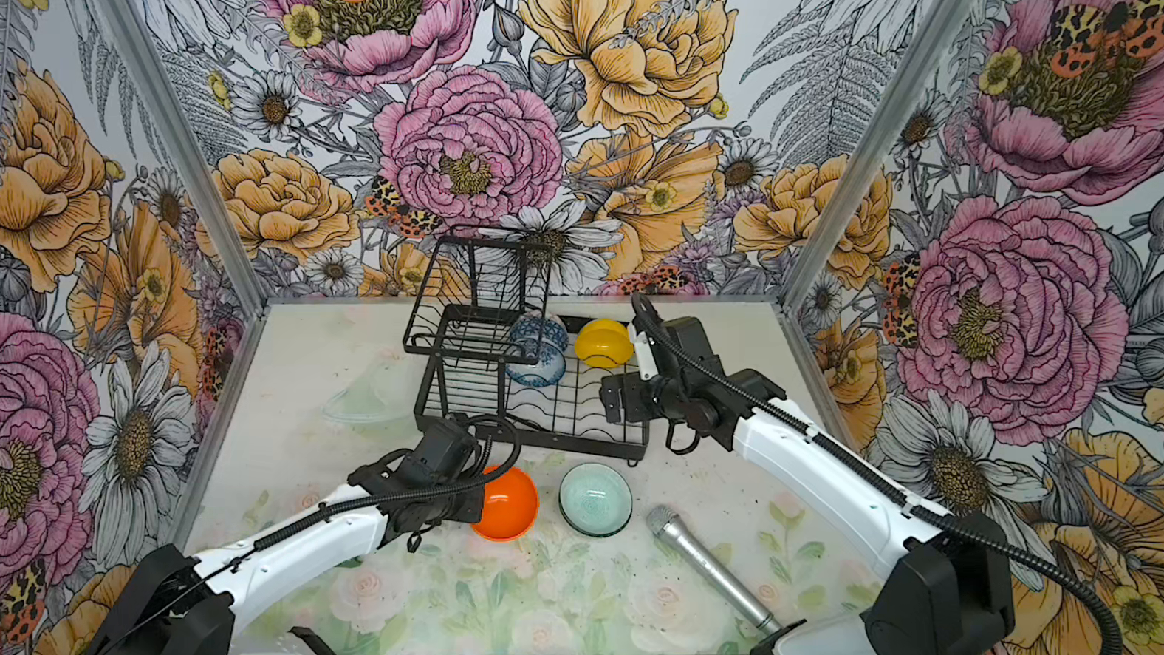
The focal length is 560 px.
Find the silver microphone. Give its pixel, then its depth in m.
(664, 519), 0.879 m
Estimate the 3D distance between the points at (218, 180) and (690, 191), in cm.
88.9
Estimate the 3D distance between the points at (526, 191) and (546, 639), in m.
0.768
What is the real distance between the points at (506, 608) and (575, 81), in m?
0.837
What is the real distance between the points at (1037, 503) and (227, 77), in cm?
130.1
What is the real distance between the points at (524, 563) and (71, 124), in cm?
88.2
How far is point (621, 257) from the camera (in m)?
1.191
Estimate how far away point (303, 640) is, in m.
0.653
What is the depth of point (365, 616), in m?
0.827
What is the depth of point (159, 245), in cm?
93.1
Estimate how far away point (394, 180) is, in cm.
105.5
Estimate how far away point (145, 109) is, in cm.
89.4
